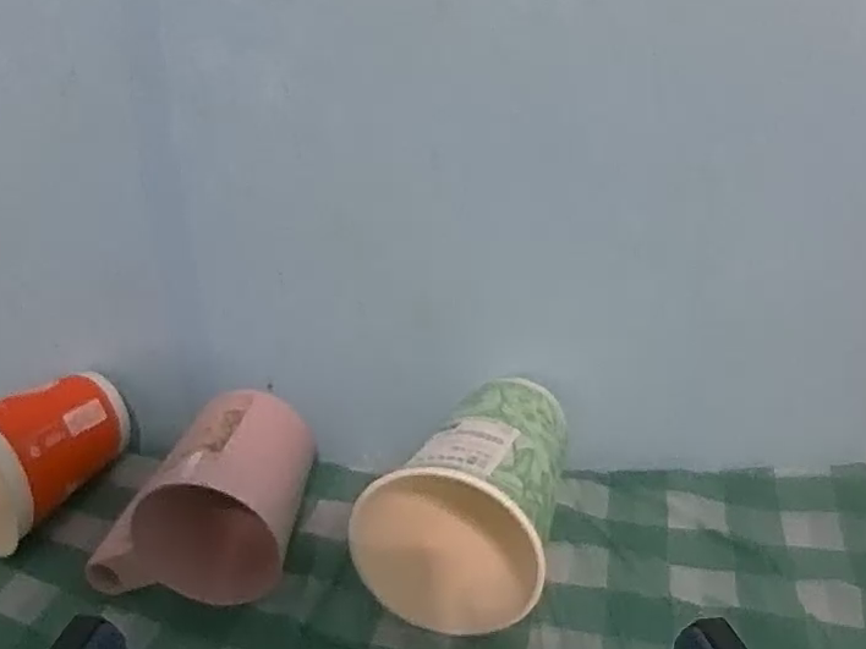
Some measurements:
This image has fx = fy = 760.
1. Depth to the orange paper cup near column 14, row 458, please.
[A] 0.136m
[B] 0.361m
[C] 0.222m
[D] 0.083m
B
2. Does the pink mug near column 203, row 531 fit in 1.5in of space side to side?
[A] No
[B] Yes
A
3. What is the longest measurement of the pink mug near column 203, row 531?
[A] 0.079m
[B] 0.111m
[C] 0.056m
B
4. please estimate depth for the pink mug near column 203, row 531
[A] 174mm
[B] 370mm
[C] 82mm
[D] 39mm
B
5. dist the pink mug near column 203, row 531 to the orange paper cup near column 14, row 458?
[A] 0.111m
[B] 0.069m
A
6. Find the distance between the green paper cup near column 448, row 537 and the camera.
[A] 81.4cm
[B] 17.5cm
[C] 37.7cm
C
